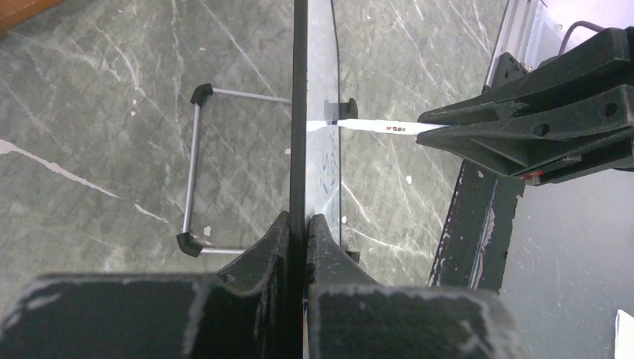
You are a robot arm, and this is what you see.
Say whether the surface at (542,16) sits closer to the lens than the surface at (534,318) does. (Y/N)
N

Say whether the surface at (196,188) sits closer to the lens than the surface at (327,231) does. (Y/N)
N

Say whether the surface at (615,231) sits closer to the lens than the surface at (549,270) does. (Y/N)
N

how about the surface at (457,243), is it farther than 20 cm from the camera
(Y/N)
Y

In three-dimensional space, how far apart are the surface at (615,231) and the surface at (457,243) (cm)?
40.6

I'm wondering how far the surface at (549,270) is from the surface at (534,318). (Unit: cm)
8.1

